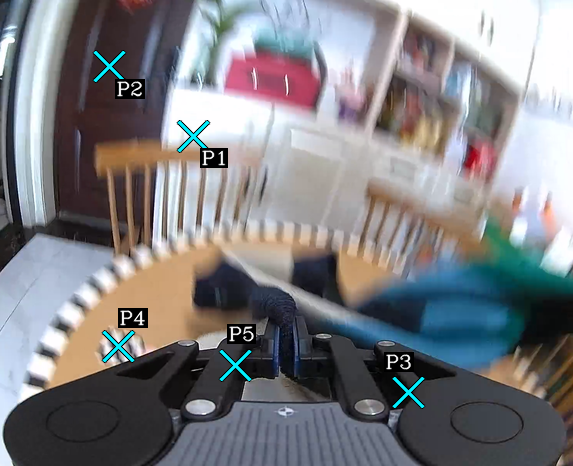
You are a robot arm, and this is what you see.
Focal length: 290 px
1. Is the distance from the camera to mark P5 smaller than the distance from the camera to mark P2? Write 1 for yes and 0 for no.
1
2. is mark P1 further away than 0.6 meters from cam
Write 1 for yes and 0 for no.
1
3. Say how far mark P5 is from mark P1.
about 1.31 meters
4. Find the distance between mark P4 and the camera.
about 0.31 meters
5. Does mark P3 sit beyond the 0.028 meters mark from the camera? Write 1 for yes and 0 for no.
1
